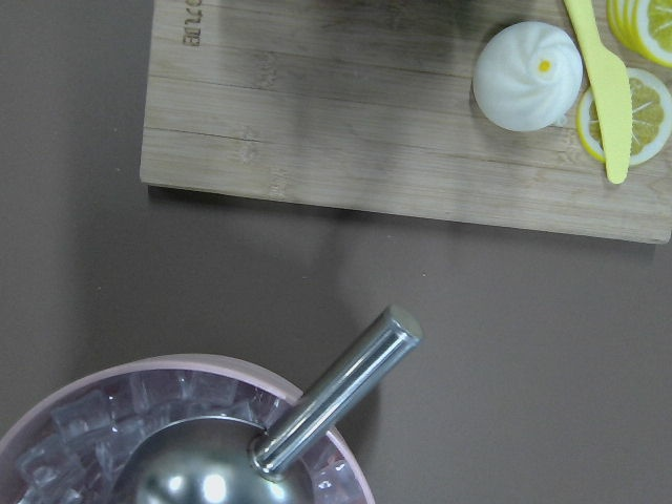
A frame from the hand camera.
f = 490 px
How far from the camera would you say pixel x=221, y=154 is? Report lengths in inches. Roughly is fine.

About 12 in.

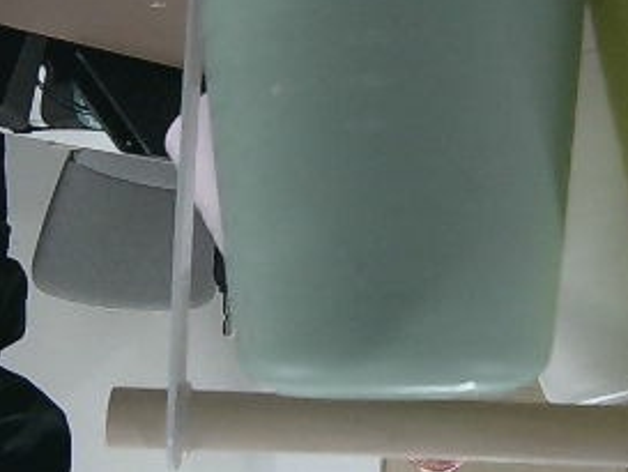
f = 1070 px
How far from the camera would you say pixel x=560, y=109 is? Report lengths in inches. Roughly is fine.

About 7 in.

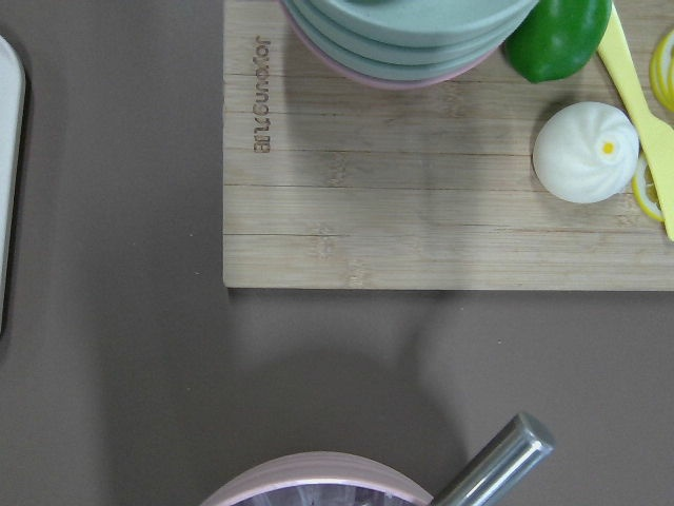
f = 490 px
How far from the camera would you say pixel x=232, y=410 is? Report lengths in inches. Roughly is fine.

About 13 in.

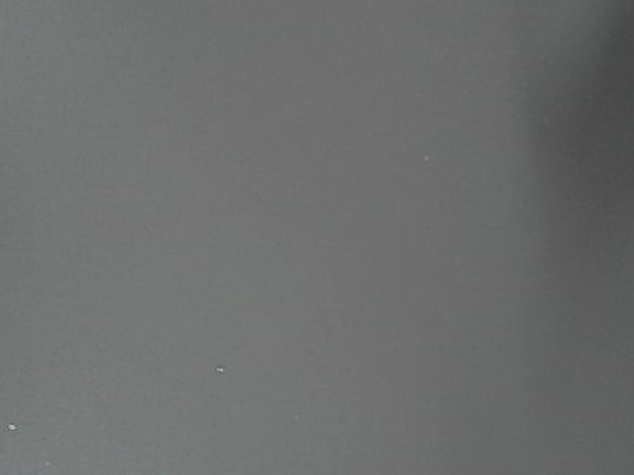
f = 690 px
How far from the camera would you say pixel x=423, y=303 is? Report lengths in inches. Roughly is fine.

About 14 in.

